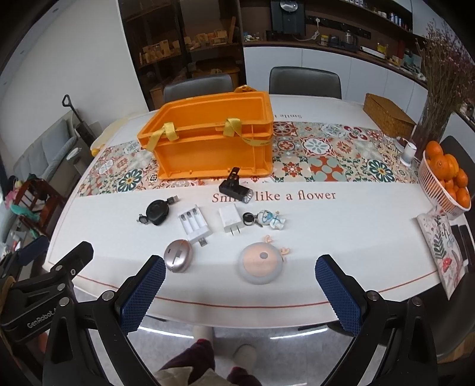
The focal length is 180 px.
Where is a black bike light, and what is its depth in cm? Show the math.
Location: (236, 190)
Edges: (227, 178), (251, 198)
Size in the image = √((251 − 227)² + (198 − 178)²) = 31 px
Actual size ≈ 6.5 cm
Distance = focal length × actual size ÷ size in the image = 180 × 6.5 ÷ 31 = 37.7 cm
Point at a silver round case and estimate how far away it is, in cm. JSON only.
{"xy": [179, 255], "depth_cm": 29.3}
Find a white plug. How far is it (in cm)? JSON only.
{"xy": [230, 220], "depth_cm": 33.5}
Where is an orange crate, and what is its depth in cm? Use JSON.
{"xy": [213, 145], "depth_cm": 36.8}
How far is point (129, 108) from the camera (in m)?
1.50
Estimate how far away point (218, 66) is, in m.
1.29
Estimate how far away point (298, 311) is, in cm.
24.5
